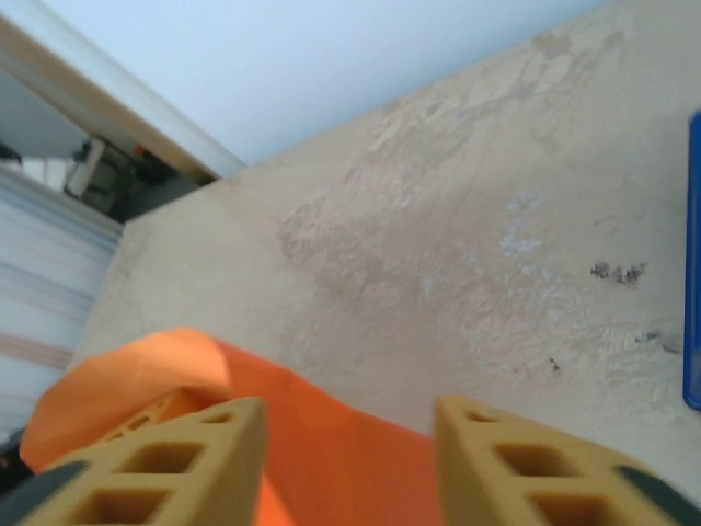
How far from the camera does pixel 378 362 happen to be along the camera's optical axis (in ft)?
1.182

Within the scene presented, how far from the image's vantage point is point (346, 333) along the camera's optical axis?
15.52 inches

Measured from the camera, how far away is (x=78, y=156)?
2.853 meters

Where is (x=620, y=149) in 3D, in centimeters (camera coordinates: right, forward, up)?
(20.3, 31.9, 8.2)

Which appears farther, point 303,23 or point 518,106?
point 303,23

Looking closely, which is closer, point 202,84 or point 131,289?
point 202,84

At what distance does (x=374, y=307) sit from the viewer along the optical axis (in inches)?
15.32

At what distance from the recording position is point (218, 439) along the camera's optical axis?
2.83 inches

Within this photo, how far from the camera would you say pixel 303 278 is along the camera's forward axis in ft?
1.516

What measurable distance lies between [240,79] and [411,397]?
0.469 m

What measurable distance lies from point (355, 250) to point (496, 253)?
0.145m

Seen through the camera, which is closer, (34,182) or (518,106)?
(518,106)

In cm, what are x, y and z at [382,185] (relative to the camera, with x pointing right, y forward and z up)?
(3.7, 45.5, 7.8)

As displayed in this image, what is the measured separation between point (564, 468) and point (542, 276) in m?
0.268

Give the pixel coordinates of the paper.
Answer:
(318, 438)

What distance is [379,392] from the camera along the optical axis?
1.137 ft

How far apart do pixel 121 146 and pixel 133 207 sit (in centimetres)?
41.7

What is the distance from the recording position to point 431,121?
456 millimetres
